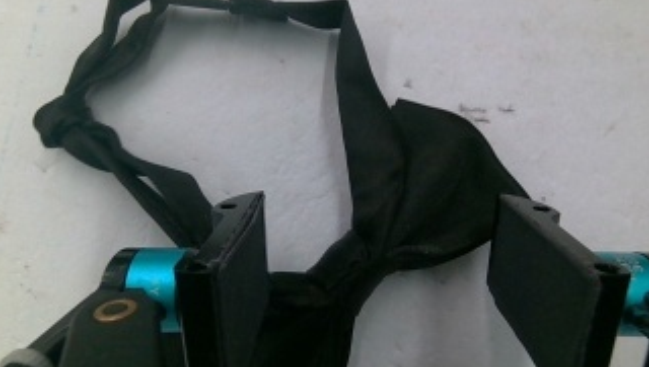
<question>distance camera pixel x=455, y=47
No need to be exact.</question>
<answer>~0.13 m</answer>
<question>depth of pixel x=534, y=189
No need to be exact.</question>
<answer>~0.12 m</answer>
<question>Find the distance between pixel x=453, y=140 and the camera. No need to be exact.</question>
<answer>~0.11 m</answer>
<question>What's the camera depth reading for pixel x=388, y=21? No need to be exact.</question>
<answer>~0.14 m</answer>
